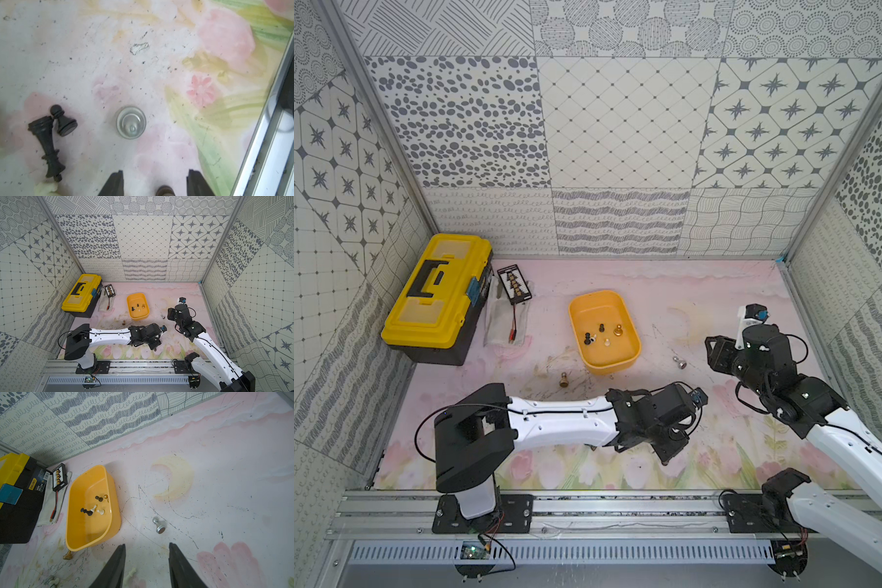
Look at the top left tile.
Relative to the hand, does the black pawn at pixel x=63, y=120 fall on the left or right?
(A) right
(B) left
(B) left
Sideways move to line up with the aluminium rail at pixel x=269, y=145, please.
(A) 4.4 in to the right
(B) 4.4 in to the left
(A) 4.4 in to the right
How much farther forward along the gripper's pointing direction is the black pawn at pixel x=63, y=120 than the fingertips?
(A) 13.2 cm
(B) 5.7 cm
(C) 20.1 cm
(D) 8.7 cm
(B) 5.7 cm
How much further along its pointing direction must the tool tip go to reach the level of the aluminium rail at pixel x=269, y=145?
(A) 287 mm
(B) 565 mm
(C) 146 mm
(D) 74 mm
(D) 74 mm
